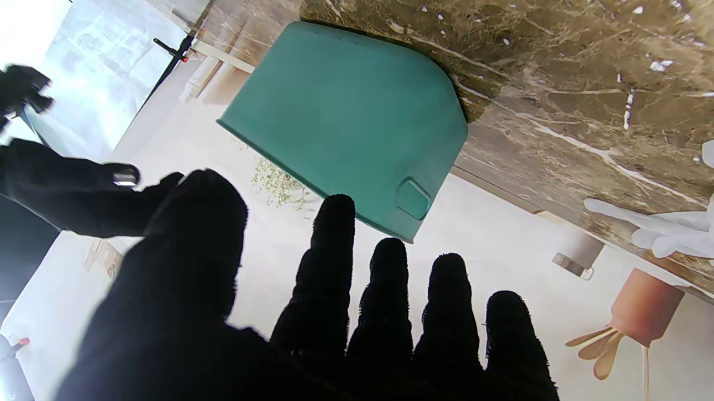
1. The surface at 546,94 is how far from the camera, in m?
About 0.220m.
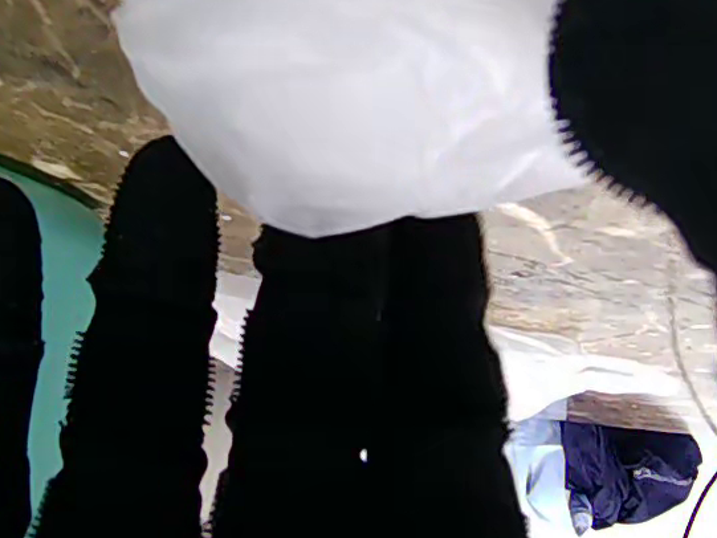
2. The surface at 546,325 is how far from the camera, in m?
About 0.301m.
